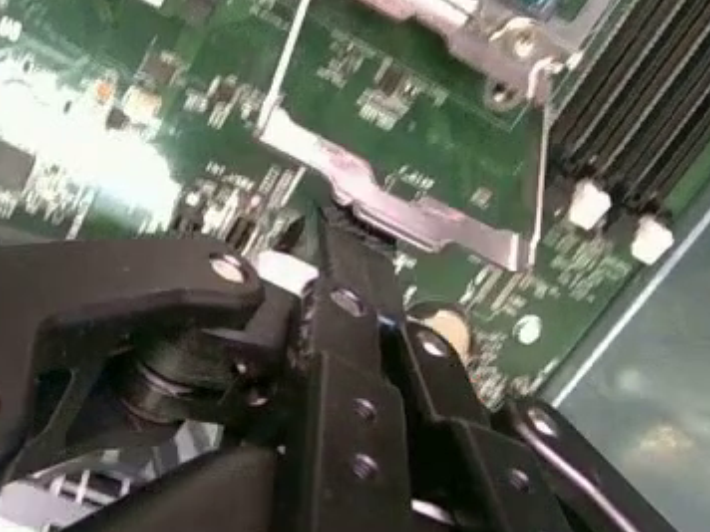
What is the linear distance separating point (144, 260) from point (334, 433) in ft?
0.123

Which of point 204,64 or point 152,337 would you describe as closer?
point 152,337

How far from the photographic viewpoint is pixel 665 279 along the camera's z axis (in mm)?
220

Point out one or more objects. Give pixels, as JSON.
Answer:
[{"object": "cpu cover", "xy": [439, 214]}]

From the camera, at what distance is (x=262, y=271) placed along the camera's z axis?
0.132 meters

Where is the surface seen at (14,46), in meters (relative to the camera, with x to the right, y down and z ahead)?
(-0.080, -0.052, 0.182)

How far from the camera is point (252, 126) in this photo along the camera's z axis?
19.7 cm

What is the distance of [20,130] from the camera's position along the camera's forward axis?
0.190 metres

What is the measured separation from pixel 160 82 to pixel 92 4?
0.023m

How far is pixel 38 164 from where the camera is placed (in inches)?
7.65

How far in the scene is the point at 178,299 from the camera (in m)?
0.101

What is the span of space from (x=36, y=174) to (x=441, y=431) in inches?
5.37

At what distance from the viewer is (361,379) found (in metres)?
0.101

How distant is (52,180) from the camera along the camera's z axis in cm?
19.6

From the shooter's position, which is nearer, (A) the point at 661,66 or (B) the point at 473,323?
(A) the point at 661,66

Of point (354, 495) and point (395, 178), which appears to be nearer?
point (354, 495)

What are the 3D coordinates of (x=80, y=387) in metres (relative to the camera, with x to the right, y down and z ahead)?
(-0.034, 0.015, 0.095)
